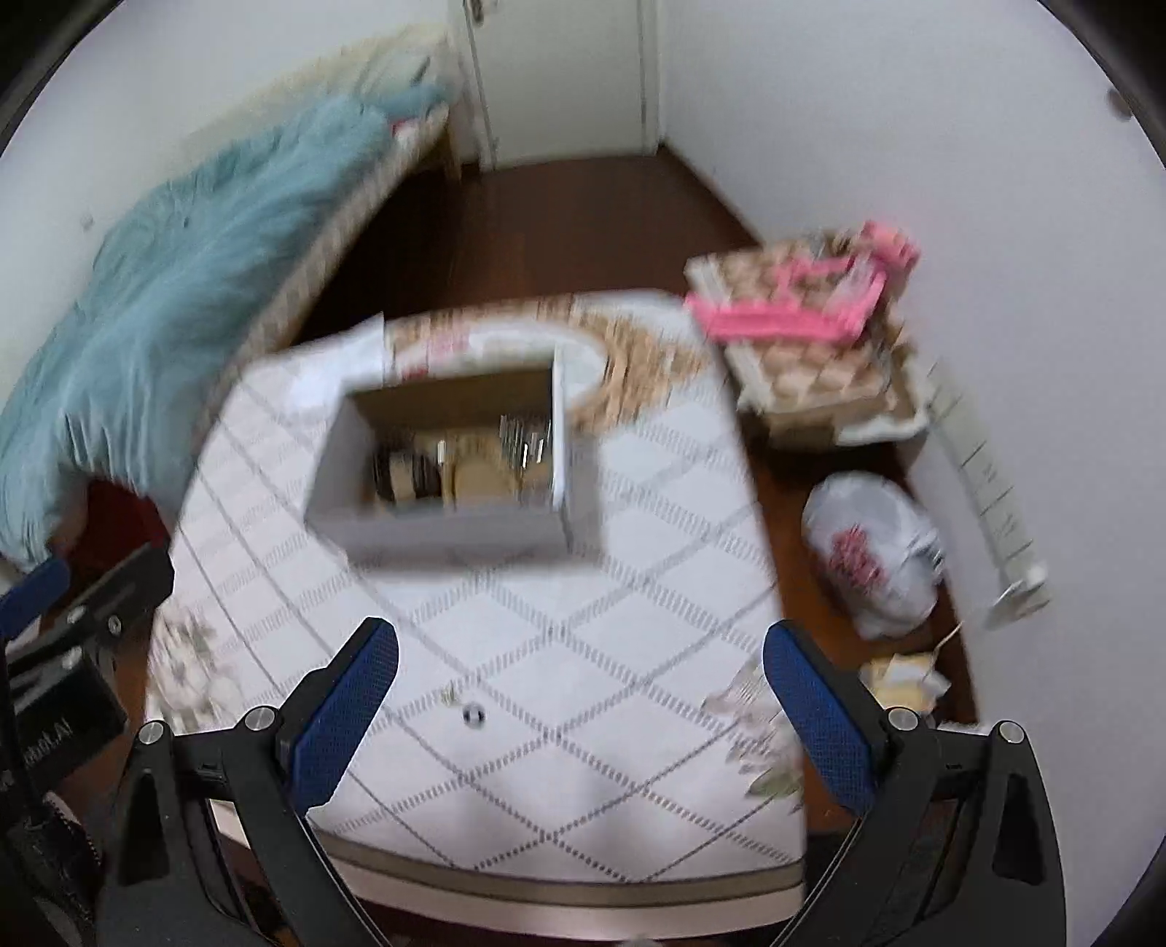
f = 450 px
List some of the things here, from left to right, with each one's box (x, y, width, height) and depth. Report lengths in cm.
1. gray cardboard box: [304, 359, 265, 206], 31.2 cm
2. white plastic bag: [803, 472, 139, 168], 55.1 cm

